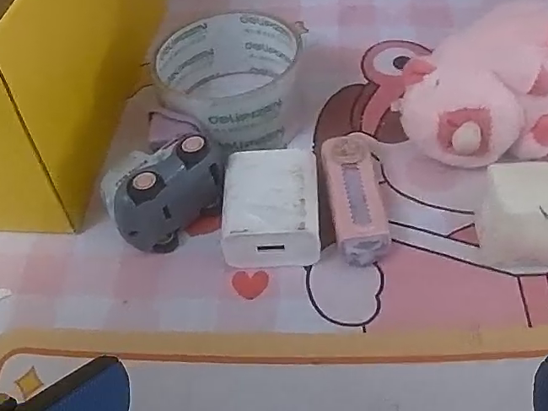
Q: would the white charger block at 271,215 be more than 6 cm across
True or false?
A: False
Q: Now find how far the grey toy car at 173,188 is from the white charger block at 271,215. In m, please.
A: 0.047 m
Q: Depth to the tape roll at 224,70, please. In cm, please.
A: 37.5 cm
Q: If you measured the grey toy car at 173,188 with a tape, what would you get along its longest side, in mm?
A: 62 mm
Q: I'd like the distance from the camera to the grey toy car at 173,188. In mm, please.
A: 278 mm
